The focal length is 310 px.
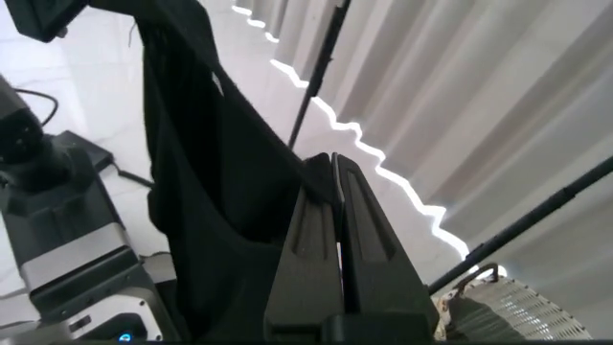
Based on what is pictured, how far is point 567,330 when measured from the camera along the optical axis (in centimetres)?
78.4

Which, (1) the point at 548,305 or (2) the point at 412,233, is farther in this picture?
(2) the point at 412,233

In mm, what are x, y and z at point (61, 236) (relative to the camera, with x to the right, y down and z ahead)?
(-402, 110, 510)

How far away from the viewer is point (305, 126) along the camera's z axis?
1623 millimetres

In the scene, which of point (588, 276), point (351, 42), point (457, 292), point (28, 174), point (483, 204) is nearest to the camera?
point (28, 174)

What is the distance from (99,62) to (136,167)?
2.353 ft

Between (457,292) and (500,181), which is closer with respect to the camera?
(457,292)

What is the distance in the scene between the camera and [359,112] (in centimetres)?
156.3

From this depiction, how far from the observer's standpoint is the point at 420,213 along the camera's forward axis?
1.390 metres

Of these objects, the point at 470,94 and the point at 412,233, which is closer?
the point at 470,94

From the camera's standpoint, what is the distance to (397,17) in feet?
3.913

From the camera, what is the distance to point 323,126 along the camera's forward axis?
165.2cm

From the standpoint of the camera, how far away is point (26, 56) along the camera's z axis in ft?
4.801

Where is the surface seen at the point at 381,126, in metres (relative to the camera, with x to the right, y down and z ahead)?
(0.363, -0.206, 1.429)

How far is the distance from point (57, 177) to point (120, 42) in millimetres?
1437

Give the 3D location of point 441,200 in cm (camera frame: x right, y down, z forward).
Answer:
(58.1, 12.7, 129.3)

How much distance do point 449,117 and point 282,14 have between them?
1.118m

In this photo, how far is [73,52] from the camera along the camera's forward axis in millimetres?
1545

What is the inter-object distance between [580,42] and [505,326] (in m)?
0.801

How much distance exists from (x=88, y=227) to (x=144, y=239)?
564 millimetres

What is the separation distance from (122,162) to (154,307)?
0.887 metres

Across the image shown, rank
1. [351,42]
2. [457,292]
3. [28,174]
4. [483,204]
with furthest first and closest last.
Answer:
[351,42]
[483,204]
[457,292]
[28,174]

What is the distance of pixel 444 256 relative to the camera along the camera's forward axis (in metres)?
1.290
